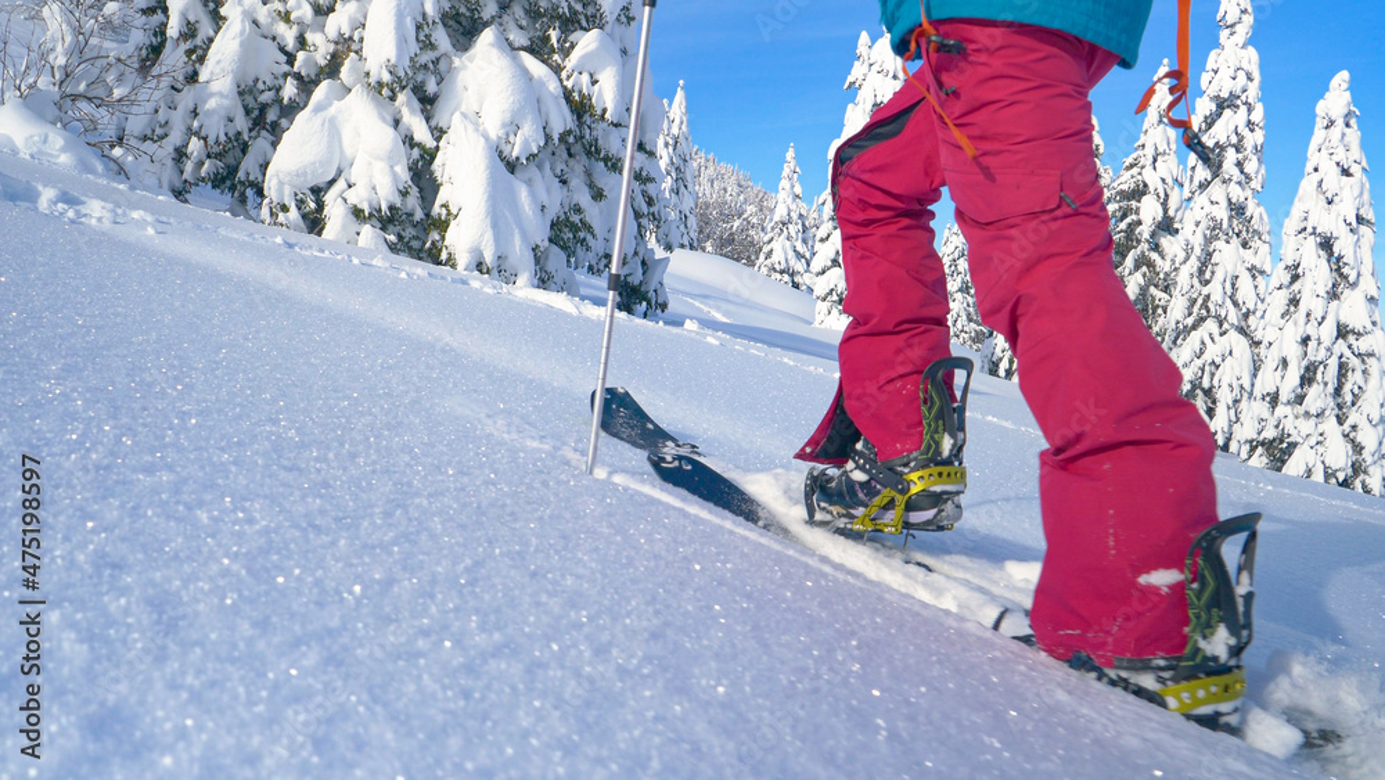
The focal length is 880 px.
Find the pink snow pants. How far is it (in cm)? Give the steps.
Position in the image: (1043, 315)
Opposite edges: (938, 27), (1148, 653)
Size in the image = √((1148 − 938)² + (653 − 27)²) = 660 px
Real size ≈ 93.8 cm
Distance from the camera = focal length × real size ÷ size in the image = 880 × 93.8 ÷ 660 = 125.1 cm
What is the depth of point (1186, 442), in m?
1.137
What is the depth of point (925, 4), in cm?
138.9
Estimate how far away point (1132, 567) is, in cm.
112.5
